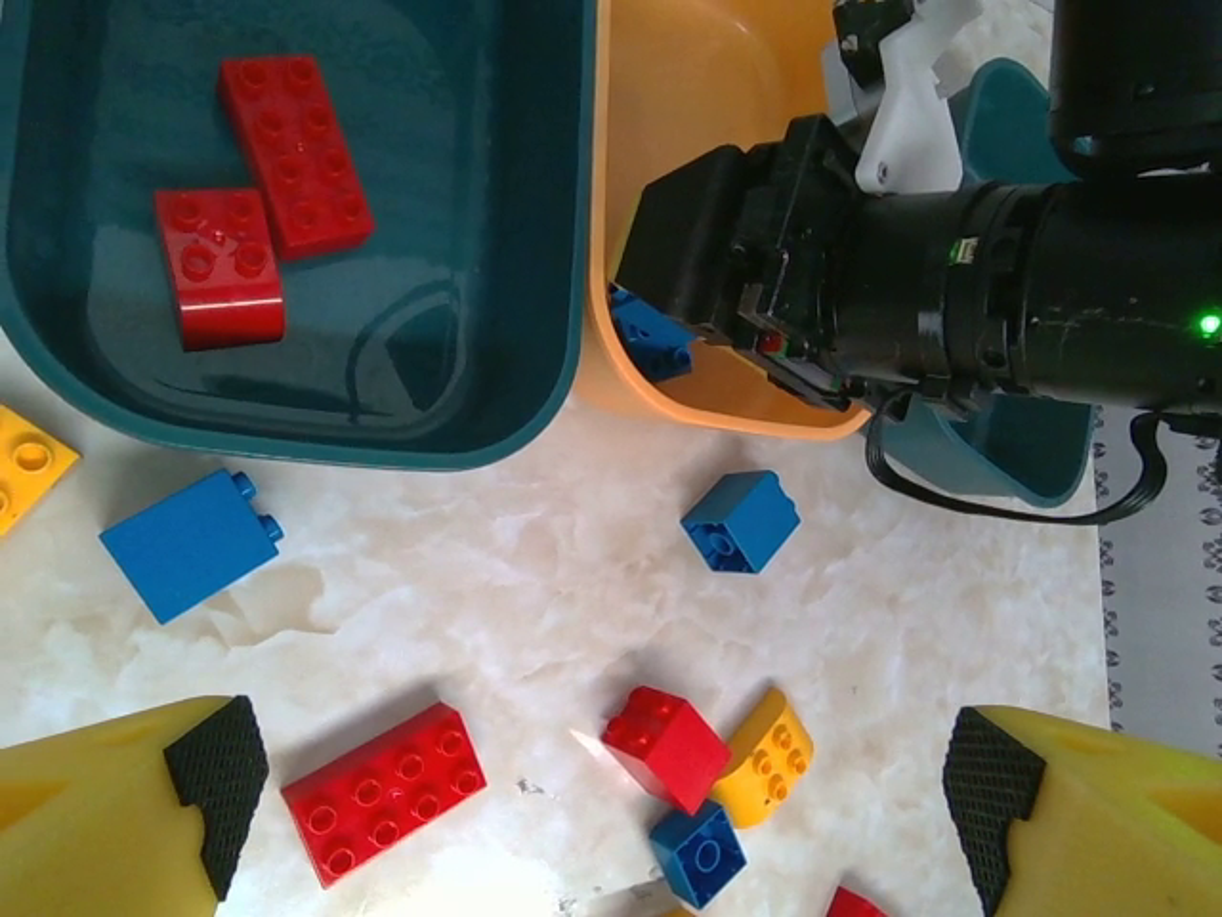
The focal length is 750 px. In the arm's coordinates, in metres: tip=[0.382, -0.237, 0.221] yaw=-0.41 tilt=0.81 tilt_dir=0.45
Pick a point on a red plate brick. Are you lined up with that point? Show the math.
Red plate brick: pixel (382, 789)
Going straight down, the gripper lands at: (275, 621)
Offset right in the image: about 0.034 m
Offset up in the image: about -0.058 m
Image right, in the arm's axes = (cos(yaw), sin(yaw)) = (cos(-0.41), sin(-0.41)) = (0.917, -0.399)
Image up, in the arm's axes = (-sin(yaw), cos(yaw)) = (0.399, 0.917)
Move = offset right * image right + offset up * image up = 0.034 * (0.917, -0.399) + (-0.058) * (0.399, 0.917) = (0.008, -0.067) m
Target = tip + move = (0.382, -0.237) + (0.008, -0.067) = (0.390, -0.304) m
Distance to move = sqrt(0.008^2 + (-0.067)^2) = 0.067 m
Lined up (within 0.02 m)? 0.067 >= 0.02, so no
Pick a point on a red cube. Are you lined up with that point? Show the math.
Red cube: pixel (665, 746)
Going straight down, the gripper lands at: (275, 621)
Offset right in the image: about 0.146 m
Offset up in the image: about -0.054 m
Image right, in the arm's axes = (cos(yaw), sin(yaw)) = (cos(-0.41), sin(-0.41)) = (0.917, -0.399)
Image up, in the arm's axes = (-sin(yaw), cos(yaw)) = (0.399, 0.917)
Move = offset right * image right + offset up * image up = 0.146 * (0.917, -0.399) + (-0.054) * (0.399, 0.917) = (0.112, -0.108) m
Target = tip + move = (0.382, -0.237) + (0.112, -0.108) = (0.494, -0.345) m
Distance to move = sqrt(0.112^2 + (-0.108)^2) = 0.156 m
Lined up (within 0.02 m)? 0.156 >= 0.02, so no
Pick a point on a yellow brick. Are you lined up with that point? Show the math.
Yellow brick: pixel (770, 757)
Going straight down, the gripper lands at: (275, 621)
Offset right in the image: about 0.213 m
Offset up in the image: about -0.070 m
Image right, in the arm's axes = (cos(yaw), sin(yaw)) = (cos(-0.41), sin(-0.41)) = (0.917, -0.399)
Image up, in the arm's axes = (-sin(yaw), cos(yaw)) = (0.399, 0.917)
Move = offset right * image right + offset up * image up = 0.213 * (0.917, -0.399) + (-0.070) * (0.399, 0.917) = (0.167, -0.149) m
Target = tip + move = (0.382, -0.237) + (0.167, -0.149) = (0.549, -0.386) m
Distance to move = sqrt(0.167^2 + (-0.149)^2) = 0.224 m
Lined up (within 0.02 m)? 0.224 >= 0.02, so no
